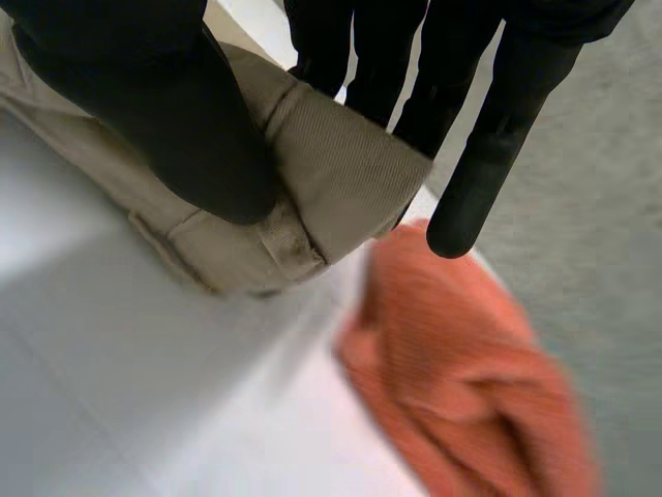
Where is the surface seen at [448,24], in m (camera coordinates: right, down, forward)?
(0.033, -0.061, 0.111)

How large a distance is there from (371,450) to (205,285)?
0.126 meters

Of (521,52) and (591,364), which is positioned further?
(591,364)

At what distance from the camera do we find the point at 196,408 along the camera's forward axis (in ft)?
0.535

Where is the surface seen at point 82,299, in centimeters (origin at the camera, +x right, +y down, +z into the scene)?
(-9.4, 2.1, 15.5)

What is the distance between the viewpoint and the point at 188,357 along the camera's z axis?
0.568 ft

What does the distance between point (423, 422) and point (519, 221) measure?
451 mm

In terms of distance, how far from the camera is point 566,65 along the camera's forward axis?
103 millimetres

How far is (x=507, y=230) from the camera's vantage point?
59.5 centimetres

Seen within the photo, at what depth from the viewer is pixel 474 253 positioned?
23.68 inches

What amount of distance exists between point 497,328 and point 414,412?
0.203 feet

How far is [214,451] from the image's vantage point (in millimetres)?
159

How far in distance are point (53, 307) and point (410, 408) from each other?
6.66 inches

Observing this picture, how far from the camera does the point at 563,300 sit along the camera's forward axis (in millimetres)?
601

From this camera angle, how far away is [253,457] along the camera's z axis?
0.555 ft

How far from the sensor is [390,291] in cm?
25.1

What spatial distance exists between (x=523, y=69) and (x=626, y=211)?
54.7 centimetres

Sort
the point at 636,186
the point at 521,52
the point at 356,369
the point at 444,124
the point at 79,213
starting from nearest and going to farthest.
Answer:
the point at 521,52 < the point at 444,124 < the point at 79,213 < the point at 356,369 < the point at 636,186

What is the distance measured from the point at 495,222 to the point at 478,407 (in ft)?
1.487

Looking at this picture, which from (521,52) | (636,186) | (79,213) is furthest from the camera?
(636,186)

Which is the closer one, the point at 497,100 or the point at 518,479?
the point at 497,100

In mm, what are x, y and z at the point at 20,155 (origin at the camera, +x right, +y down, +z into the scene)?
(-129, -37, 169)

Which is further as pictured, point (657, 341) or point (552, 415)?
point (657, 341)
